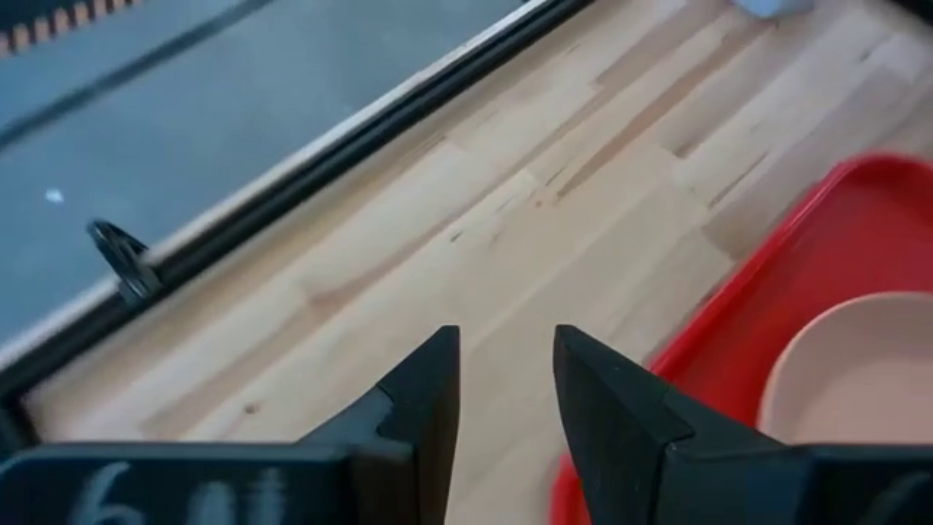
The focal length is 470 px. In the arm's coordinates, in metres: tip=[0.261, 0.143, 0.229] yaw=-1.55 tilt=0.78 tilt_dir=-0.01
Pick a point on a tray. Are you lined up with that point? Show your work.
Tray: at (847, 250)
Spot straight below the gripper: (476, 439)
Gap right in the picture ≈ 0.311 m
Gap up in the picture ≈ 0.147 m
Picture right, in the arm's axes = (cos(yaw), sin(yaw)) = (cos(-1.55), sin(-1.55)) = (0.021, -1.000)
Picture up, in the arm's axes = (-sin(yaw), cos(yaw)) = (1.000, 0.021)
Move = gap right × picture right + gap up × picture up = 0.311 × (0.021, -1.000) + 0.147 × (1.000, 0.021) = (0.154, -0.308) m
New position = tip + move = (0.261, 0.143) + (0.154, -0.308) = (0.415, -0.165) m
Length of the move = √(0.154² + (-0.308)²) = 0.344 m
Lined up (within 0.02 m)? 0.344 ≥ 0.02, so no
